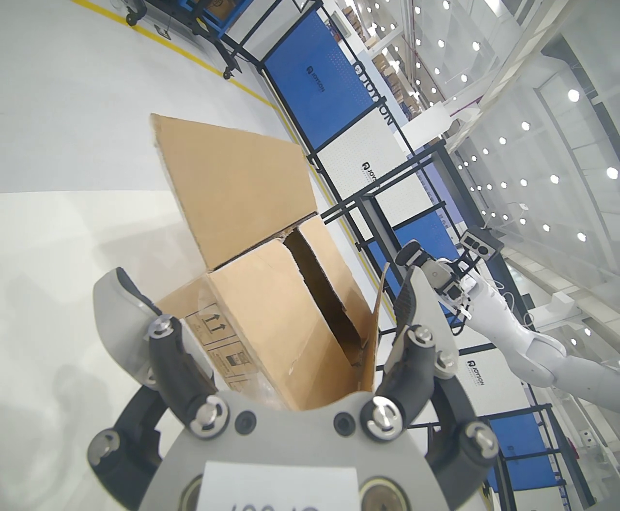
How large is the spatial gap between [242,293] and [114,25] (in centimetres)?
223.1

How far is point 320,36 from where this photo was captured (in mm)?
2786

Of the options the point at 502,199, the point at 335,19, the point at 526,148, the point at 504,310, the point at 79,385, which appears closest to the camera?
the point at 79,385

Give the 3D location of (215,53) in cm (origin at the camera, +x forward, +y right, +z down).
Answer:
(237.0, -86.7, -221.9)

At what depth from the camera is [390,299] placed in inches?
132.35

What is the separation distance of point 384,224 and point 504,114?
17.519ft

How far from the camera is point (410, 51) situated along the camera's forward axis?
181.24 inches

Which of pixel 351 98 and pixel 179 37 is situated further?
pixel 351 98

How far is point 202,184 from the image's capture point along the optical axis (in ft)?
0.610

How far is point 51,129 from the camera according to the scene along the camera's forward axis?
831mm

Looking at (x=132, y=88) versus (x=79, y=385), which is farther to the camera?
(x=132, y=88)

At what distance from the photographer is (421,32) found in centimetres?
434.2

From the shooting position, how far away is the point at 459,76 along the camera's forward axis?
447.9 cm

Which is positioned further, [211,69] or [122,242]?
[211,69]

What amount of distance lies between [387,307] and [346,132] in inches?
94.22

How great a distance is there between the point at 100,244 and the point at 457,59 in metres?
6.550

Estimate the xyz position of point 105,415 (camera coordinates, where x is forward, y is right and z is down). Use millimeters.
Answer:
(214, -189, 155)

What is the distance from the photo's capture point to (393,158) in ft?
9.205

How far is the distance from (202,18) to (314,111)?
5.109 ft

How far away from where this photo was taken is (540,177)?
4171 mm

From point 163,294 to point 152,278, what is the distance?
0.084 feet

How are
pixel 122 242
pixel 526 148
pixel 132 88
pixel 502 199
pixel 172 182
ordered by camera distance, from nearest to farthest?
pixel 172 182 < pixel 122 242 < pixel 132 88 < pixel 526 148 < pixel 502 199

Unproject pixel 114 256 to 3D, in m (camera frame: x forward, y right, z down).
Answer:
(0.280, -0.226, -0.004)
